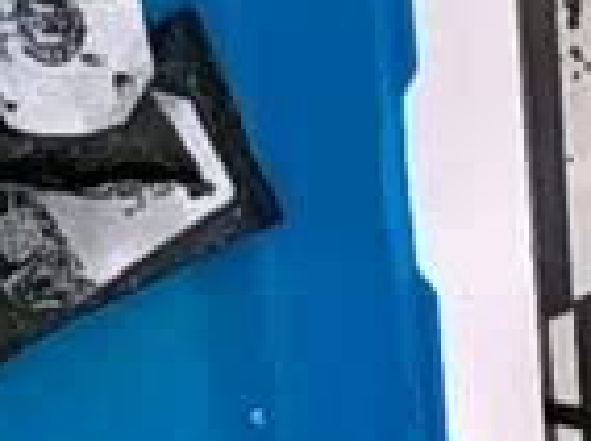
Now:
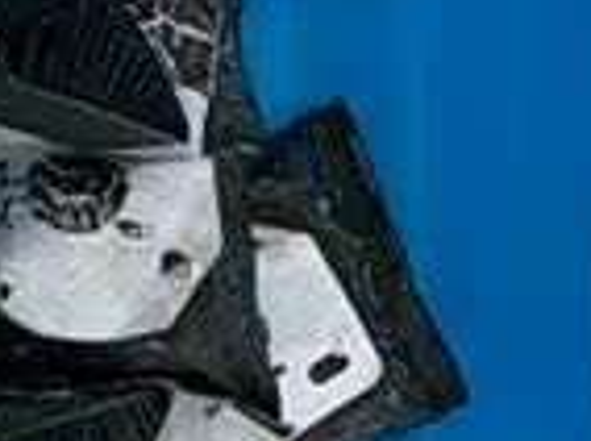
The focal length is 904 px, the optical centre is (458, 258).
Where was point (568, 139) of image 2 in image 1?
[347, 46]
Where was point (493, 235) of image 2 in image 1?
[302, 117]
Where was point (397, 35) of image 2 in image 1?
out of view
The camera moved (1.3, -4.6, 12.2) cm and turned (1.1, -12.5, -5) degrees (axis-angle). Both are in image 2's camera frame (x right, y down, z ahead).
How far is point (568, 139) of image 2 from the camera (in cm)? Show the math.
Match in image 1: (347, 46)
Lens distortion: small
With the camera's turn undone = (347, 46) rotated by (-1.1, 12.5, 5) degrees = (563, 64)
Shift in y = 64 − 139 = -75 px
Pixels from centre = 64 − 258 = -194 px
Depth = (focal length × move down − pixels from centre × move ahead) / shift = (904 × (-4.6) − (-194) × 12.2) / (-75) = (-4158.4 − (-2366.8)) / (-75) = -1791.6 / (-75) = 23.9 cm
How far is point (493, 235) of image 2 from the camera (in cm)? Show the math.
Match in image 1: (302, 117)
Lens distortion: small
With the camera's turn undone = (302, 117) rotated by (-1.1, 12.5, 5) degrees = (513, 132)
Shift in y = 132 − 235 = -103 px
Pixels from centre = 132 − 258 = -126 px
Depth = (focal length × move down − pixels from centre × move ahead) / shift = (904 × (-4.6) − (-126) × 12.2) / (-103) = (-4158.4 − (-1537.2)) / (-103) = -2621.2 / (-103) = 25.4 cm
